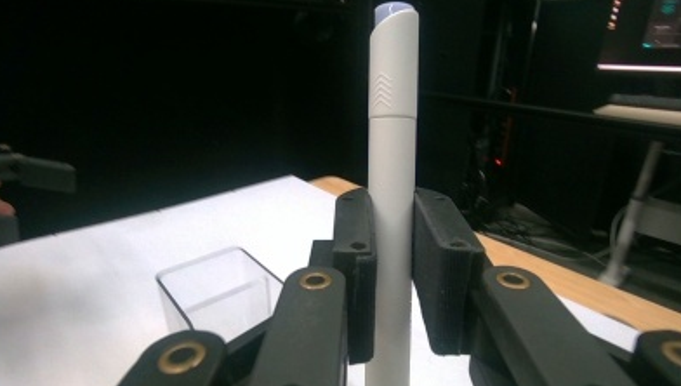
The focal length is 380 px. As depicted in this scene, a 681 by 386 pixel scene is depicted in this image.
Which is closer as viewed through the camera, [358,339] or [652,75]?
[358,339]

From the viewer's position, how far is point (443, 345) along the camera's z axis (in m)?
0.077

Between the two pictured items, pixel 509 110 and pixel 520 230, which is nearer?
pixel 509 110

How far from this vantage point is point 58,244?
1.605 ft

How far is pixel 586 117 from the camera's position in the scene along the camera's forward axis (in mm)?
1024

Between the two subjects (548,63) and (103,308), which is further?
(548,63)

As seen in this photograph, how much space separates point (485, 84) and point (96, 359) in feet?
7.321

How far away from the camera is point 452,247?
7.3 centimetres

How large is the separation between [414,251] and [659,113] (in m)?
1.375

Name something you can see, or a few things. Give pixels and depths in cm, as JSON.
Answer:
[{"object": "white pen", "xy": [393, 162], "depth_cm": 9.5}]

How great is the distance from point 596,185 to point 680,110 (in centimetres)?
66.1

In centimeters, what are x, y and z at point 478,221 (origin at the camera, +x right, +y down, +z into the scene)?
(80.7, 16.8, 218.5)

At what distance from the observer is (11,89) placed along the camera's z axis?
2.644 ft

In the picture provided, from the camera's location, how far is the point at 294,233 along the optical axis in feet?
1.744

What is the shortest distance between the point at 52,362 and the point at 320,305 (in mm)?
361

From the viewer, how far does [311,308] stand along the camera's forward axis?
61 millimetres

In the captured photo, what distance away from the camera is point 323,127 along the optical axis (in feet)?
5.002

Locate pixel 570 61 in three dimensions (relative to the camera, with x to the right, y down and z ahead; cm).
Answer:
(115.5, -65.8, 186.1)
